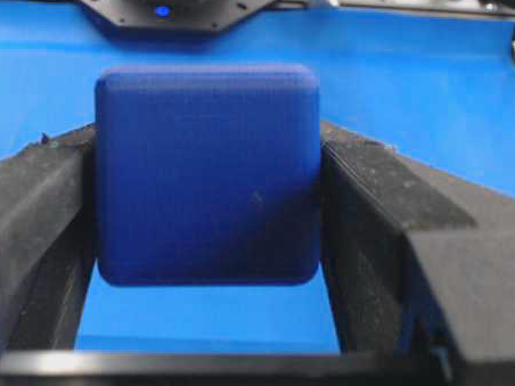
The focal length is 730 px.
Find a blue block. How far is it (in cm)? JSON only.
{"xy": [209, 147], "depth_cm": 13.5}
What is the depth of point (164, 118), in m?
0.135
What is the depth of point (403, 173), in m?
0.117
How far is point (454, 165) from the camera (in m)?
0.544
